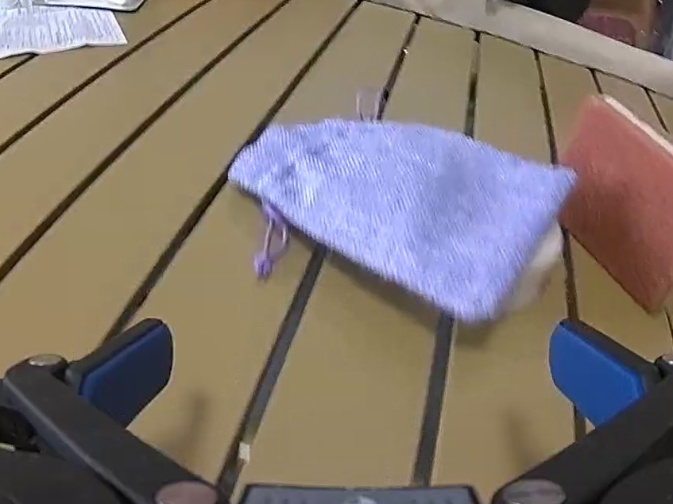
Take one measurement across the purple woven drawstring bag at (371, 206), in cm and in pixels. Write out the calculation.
Physical span ~ 14.5 cm
Edges: (228, 174), (538, 245)
Span in the image = sqrt((538 - 228)**2 + (245 - 174)**2) = 318 px
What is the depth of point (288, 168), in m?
0.275
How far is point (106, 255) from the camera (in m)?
0.235
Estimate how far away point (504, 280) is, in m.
0.221
